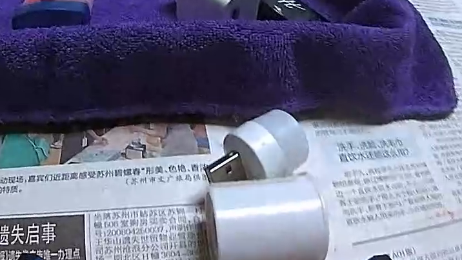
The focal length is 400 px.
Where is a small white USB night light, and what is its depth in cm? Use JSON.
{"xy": [262, 146], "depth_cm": 12.2}
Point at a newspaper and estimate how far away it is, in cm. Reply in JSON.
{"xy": [439, 204], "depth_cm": 13.9}
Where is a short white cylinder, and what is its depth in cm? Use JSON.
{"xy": [268, 226], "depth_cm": 10.2}
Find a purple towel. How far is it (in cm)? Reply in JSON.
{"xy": [110, 62], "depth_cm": 12.9}
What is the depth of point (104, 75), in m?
0.132
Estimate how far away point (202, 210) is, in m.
0.131
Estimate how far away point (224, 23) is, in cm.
13.1
